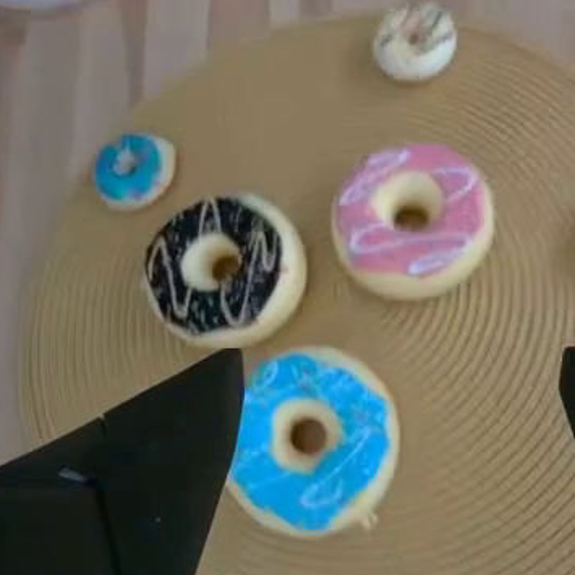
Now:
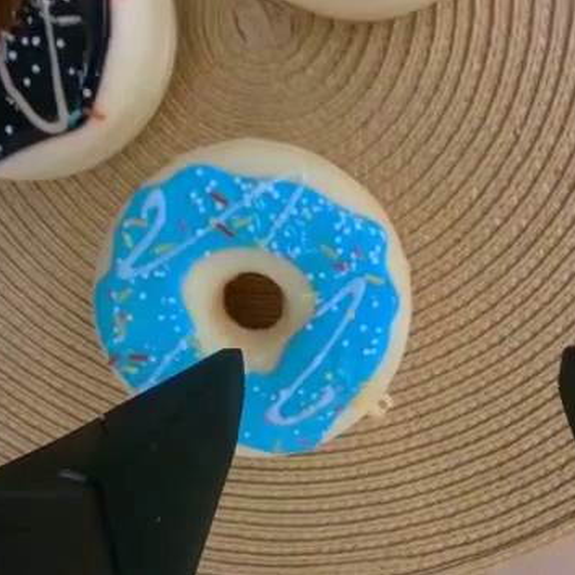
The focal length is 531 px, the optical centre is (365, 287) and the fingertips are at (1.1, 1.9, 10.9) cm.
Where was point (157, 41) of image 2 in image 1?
[292, 296]
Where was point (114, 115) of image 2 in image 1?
[263, 323]
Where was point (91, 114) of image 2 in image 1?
[254, 320]
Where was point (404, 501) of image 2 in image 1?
out of view
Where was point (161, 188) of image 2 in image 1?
[277, 361]
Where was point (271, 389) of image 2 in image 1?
[305, 482]
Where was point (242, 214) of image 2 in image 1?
[315, 381]
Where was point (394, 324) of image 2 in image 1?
[384, 458]
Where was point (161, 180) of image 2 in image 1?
[279, 357]
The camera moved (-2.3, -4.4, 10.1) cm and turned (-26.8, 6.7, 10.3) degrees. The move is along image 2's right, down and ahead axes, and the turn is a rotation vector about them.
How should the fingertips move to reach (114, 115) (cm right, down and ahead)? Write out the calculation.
In image 1: (263, 323)
Lens distortion: small
Without the rotation = (263, 323) rotated by (26.8, -6.7, -10.3) degrees = (171, 88)
Disparity in x = 171 - 114 = 57 px
Pixels from centre = 171 - 365 = -194 px
Depth = (focal length × move right - pixels from centre × move ahead) / disparity = (531 × (-2.3) - (-194) × 10.1) / 57 = (-1221.3 - (-1959.4)) / 57 = 738.1 / 57 = 12.9 cm
Right of the camera = (x - centre x) × depth / focal length = (114 - 365) × 12.9 / 531 = -6.1 cm
Down from the camera = (y - centre y) × depth / focal length = (115 - 287) × 12.9 / 531 = -4.2 cm
From the fingertips = (right, down, depth) - fingertips = (-6.1, -4.2, 12.9) - (1.1, 1.9, 10.9) = (-7.2, -6.1, 2.0) cm
Between the fingers? no
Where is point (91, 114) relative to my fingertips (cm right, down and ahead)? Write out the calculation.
In image 1: (254, 320)
Lens distortion: small
Without the rotation = (254, 320) rotated by (26.8, -6.7, -10.3) degrees = (160, 86)
Disparity in x = 160 - 91 = 69 px
Pixels from centre = 160 - 365 = -205 px
Depth = (focal length × move right - pixels from centre × move ahead) / disparity = (531 × (-2.3) - (-205) × 10.1) / 69 = (-1221.3 - (-2070.5)) / 69 = 849.2 / 69 = 12.3 cm
Right of the camera = (x - centre x) × depth / focal length = (91 - 365) × 12.3 / 531 = -6.3 cm
Down from the camera = (y - centre y) × depth / focal length = (114 - 287) × 12.3 / 531 = -4.0 cm
From the fingertips = (right, down, depth) - fingertips = (-6.3, -4.0, 12.3) - (1.1, 1.9, 10.9) = (-7.4, -5.9, 1.4) cm
Between the fingers? no
